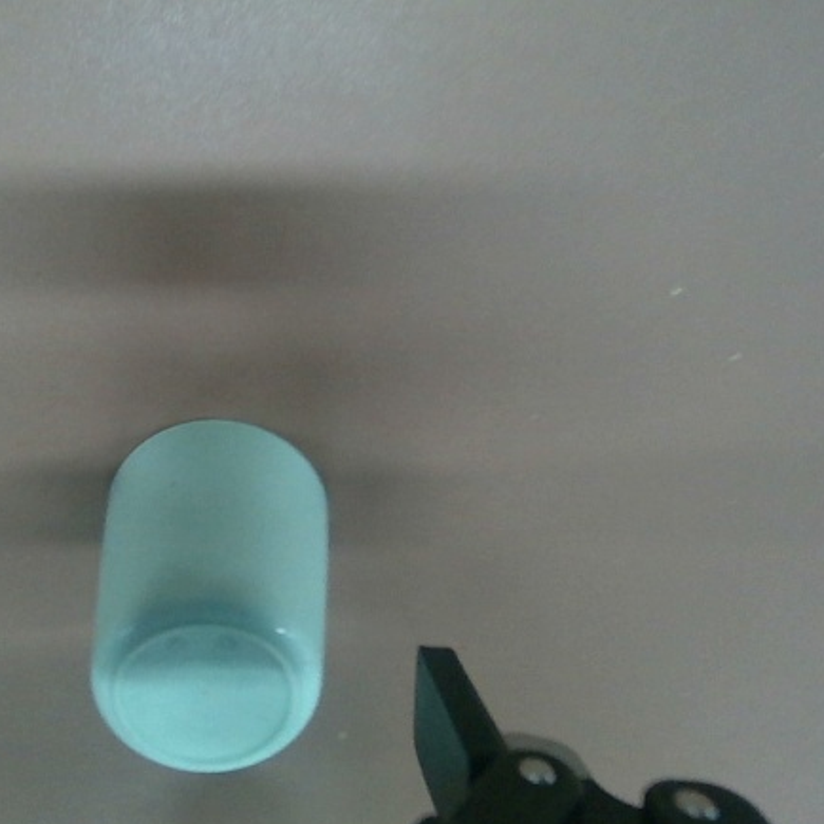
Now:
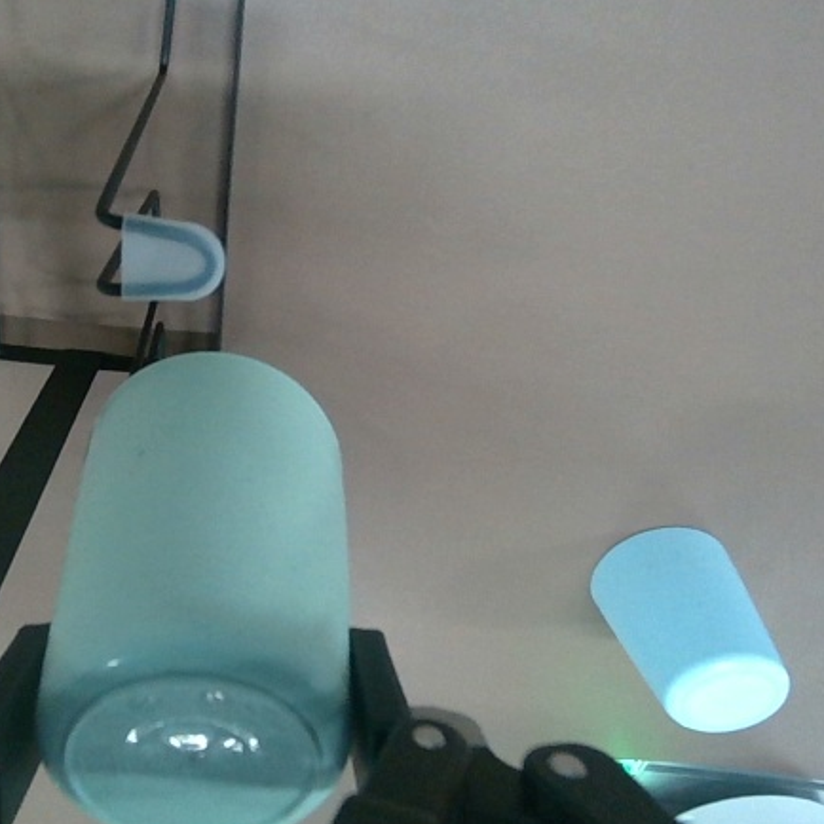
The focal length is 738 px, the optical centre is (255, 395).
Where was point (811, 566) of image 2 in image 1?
out of view
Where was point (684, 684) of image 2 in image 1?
out of view
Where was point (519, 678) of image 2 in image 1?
out of view
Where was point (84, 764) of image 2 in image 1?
moved
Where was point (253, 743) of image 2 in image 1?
moved
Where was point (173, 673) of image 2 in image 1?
moved
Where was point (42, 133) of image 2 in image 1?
out of view
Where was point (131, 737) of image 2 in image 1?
moved
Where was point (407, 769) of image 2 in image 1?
on the gripper
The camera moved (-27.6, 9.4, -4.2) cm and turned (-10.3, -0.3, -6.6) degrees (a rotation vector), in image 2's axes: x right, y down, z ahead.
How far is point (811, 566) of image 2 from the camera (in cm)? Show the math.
Same point in image 1: out of view, so can't triangulate
Estimated depth ≈ 41.5 cm
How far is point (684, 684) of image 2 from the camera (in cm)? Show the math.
Same point in image 1: out of view, so can't triangulate
Estimated depth ≈ 35.2 cm
